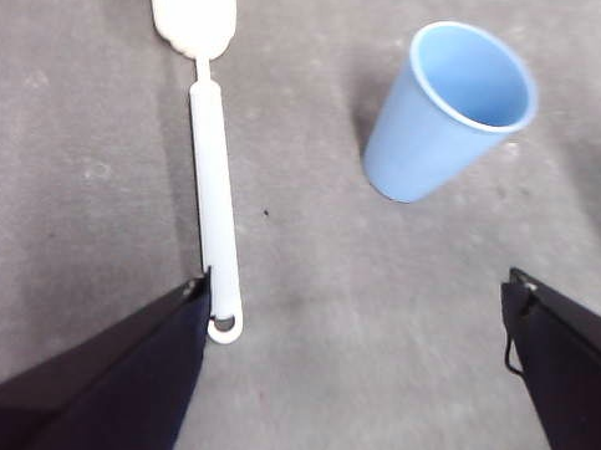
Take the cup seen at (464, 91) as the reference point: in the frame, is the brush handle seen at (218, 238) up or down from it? Down.
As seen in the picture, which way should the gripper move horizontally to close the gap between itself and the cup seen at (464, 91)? Right.
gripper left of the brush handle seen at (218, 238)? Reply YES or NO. NO.
